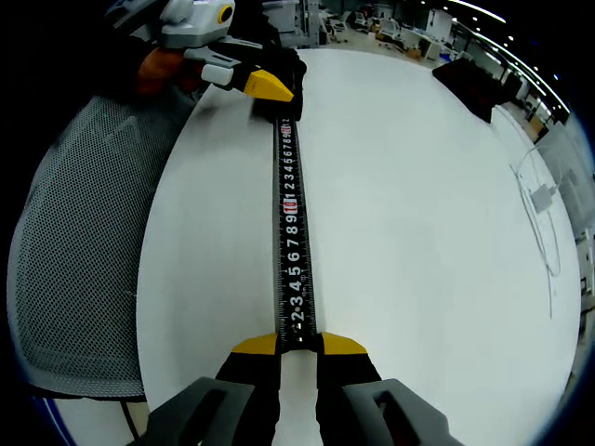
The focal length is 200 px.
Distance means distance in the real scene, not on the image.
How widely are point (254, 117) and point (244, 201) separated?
4.90 inches

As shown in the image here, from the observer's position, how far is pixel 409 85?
239 millimetres

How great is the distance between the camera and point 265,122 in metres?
0.20

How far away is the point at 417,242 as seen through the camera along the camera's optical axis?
0.14 meters

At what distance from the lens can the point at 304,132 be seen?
0.629 feet

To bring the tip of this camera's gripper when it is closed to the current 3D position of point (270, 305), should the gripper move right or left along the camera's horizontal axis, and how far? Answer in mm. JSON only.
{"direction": "left", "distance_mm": 25}

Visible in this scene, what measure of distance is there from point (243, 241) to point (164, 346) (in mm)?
123

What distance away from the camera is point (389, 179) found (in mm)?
166

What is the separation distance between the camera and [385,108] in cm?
20.7

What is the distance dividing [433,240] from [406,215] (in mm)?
34

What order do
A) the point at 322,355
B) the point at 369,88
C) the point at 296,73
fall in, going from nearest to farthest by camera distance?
1. the point at 322,355
2. the point at 296,73
3. the point at 369,88

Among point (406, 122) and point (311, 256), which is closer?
point (311, 256)

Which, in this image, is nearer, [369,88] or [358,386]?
[358,386]

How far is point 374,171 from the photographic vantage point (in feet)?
0.56

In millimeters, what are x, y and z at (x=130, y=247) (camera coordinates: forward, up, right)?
(153, -12, -181)

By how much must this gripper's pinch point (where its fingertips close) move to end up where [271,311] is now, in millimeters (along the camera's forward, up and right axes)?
(8, 8, -25)

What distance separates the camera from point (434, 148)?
0.591 ft

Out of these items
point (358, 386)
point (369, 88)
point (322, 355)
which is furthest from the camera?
point (369, 88)

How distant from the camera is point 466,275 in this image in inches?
5.14

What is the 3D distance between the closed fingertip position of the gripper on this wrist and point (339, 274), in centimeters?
4.5

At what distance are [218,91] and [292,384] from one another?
0.41 meters

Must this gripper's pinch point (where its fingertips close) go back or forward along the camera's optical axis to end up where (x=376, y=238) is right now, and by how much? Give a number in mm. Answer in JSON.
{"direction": "forward", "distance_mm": 22}

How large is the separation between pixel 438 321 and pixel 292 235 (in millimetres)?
138

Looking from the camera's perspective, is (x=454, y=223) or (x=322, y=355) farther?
(x=454, y=223)

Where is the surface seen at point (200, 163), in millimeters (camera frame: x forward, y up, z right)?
(187, 80, -109)

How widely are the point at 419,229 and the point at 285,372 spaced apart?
0.515 feet

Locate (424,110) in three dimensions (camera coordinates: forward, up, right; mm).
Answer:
(209, 193, 190)
